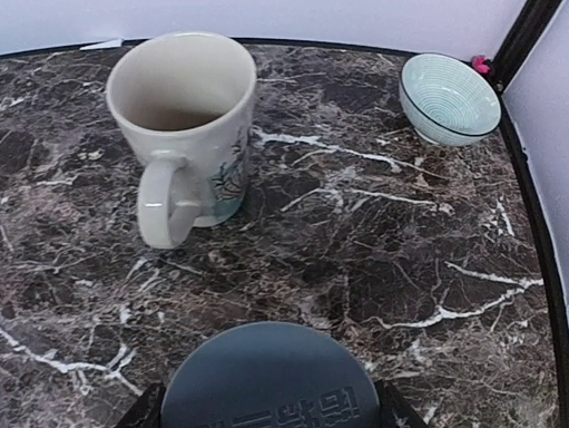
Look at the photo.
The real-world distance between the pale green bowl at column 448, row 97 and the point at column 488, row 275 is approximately 19.3 centimetres.
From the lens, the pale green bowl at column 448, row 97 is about 37.8 centimetres away.
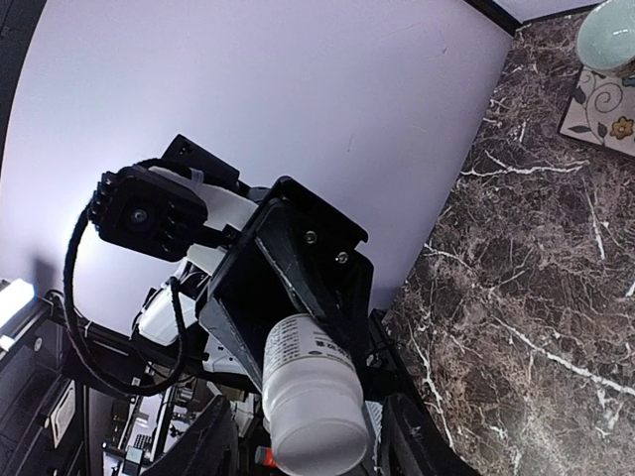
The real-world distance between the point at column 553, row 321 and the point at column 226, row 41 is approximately 66.7 centimetres.
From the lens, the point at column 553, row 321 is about 31.8 centimetres away.
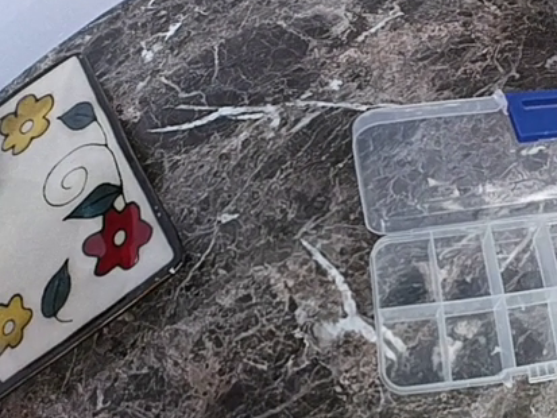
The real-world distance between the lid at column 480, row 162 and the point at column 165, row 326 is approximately 15.4 centimetres.
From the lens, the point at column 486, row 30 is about 26.2 centimetres away.
